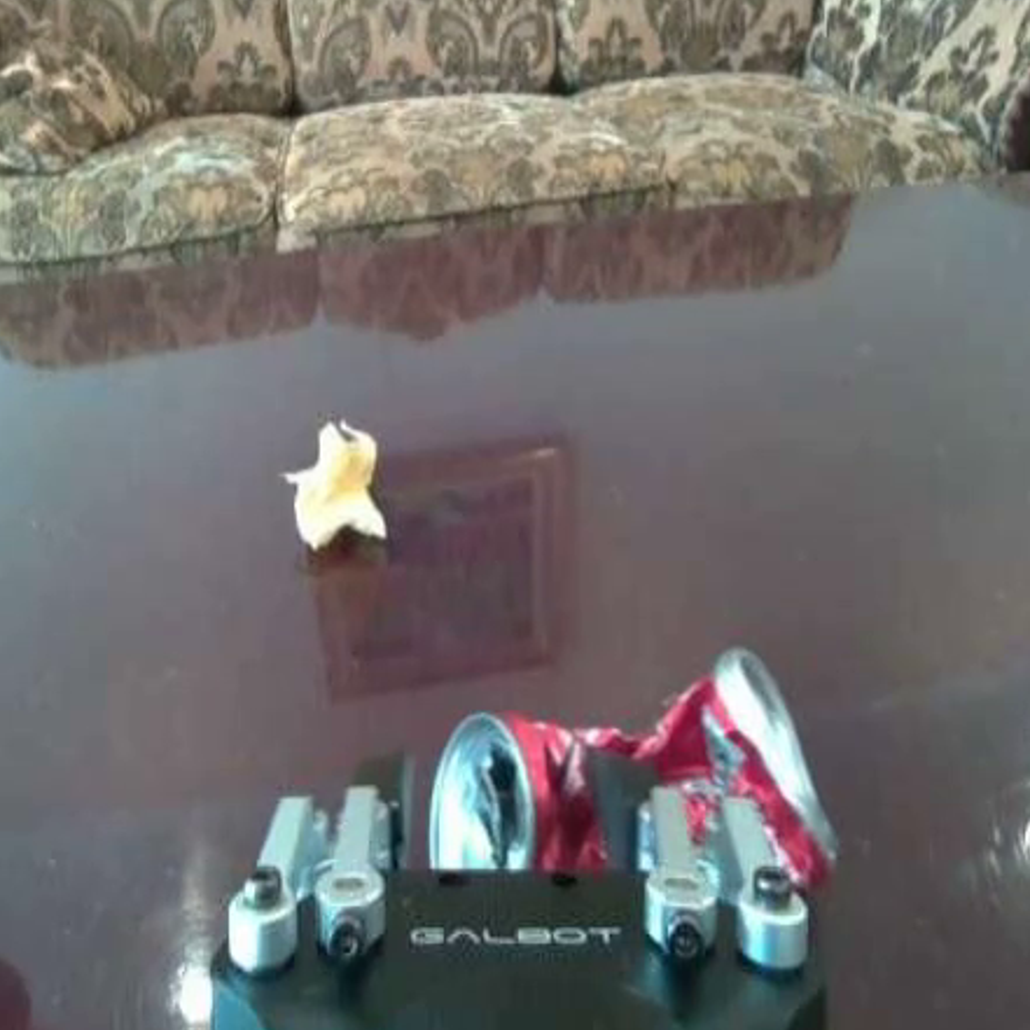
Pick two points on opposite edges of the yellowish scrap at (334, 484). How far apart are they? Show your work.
True size ~ 4.1 cm
Edges: (294, 489), (373, 480)
Size in the image = sqrt((373 - 294)**2 + (489 - 480)**2) = 80 px
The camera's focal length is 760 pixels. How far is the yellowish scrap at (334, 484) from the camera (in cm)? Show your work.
Distance from the camera = focal length * true size / size in the image = 760 * 4.1 / 80 = 38.9 cm
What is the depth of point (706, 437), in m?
0.460
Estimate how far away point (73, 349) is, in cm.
59.5
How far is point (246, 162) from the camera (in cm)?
117.1
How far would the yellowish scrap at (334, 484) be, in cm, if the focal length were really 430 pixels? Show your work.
Distance from the camera = focal length * true size / size in the image = 430 * 4.1 / 80 = 22.0 cm
